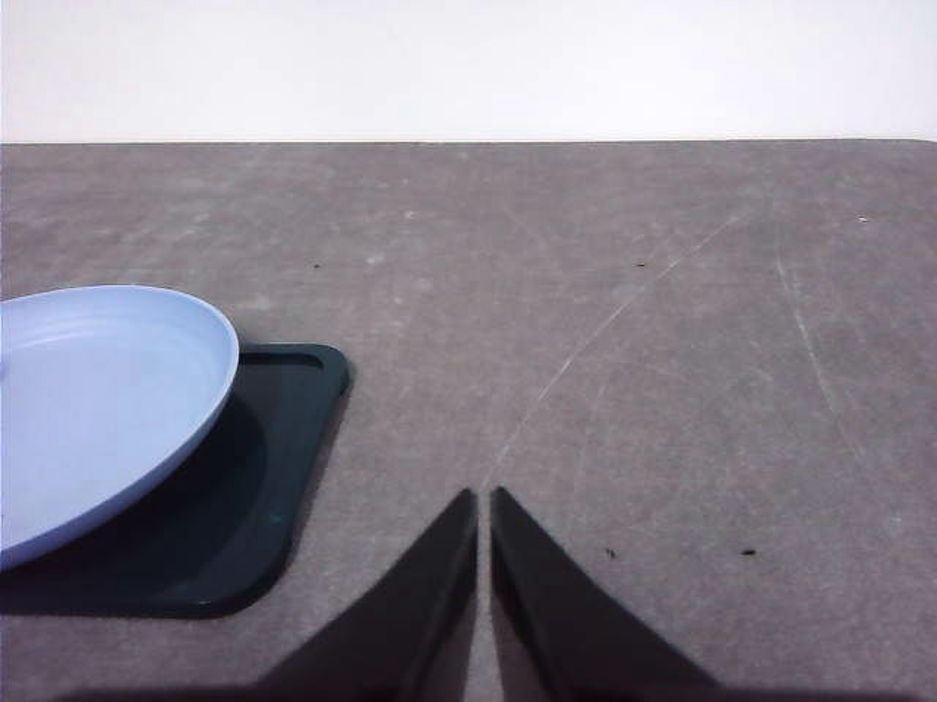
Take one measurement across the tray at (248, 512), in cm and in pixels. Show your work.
Actual span ≈ 15.2 cm
Edge pixels: (96, 617), (350, 379)
Apparent span = √((350 - 96)² + (617 - 379)²) = 348 px
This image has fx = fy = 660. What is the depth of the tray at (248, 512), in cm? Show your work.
Depth = focal length × actual span / apparent span = 660 × 15.2 / 348 = 28.8 cm
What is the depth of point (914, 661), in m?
0.218
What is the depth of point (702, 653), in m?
0.222
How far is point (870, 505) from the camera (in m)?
0.276
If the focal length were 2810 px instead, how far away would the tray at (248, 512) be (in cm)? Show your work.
Depth = focal length × actual span / apparent span = 2810 × 15.2 / 348 = 122.7 cm
